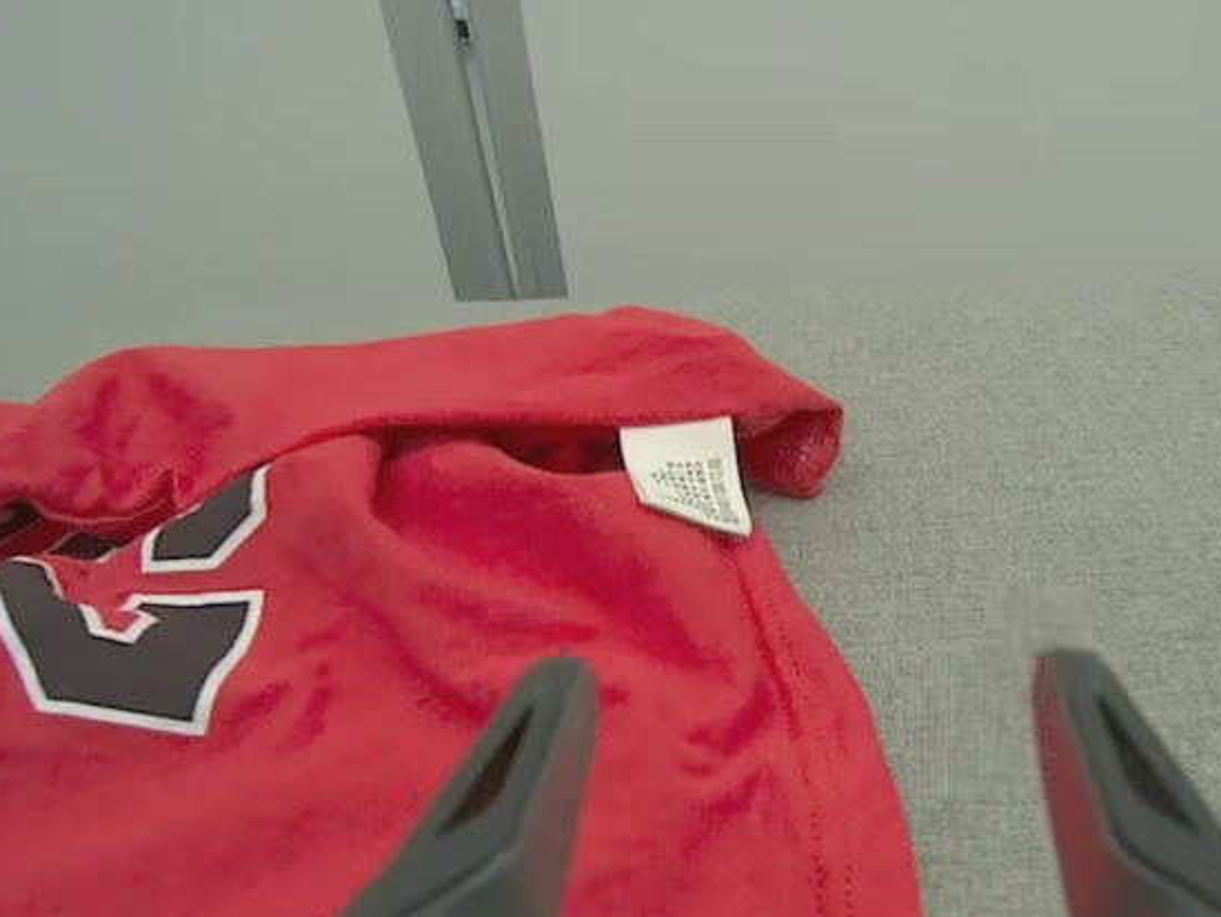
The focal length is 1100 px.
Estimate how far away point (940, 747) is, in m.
0.213
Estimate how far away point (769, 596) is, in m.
0.236
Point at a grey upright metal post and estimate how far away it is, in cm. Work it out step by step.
Location: (451, 47)
Opposite edges: (396, 60), (524, 39)
Size in the image = sqrt((524 - 396)^2 + (60 - 39)^2) = 130 px
True size: about 7.6 cm
Distance = focal length * true size / size in the image = 1100 * 7.6 / 130 = 64.3 cm
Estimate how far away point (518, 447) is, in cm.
25.4
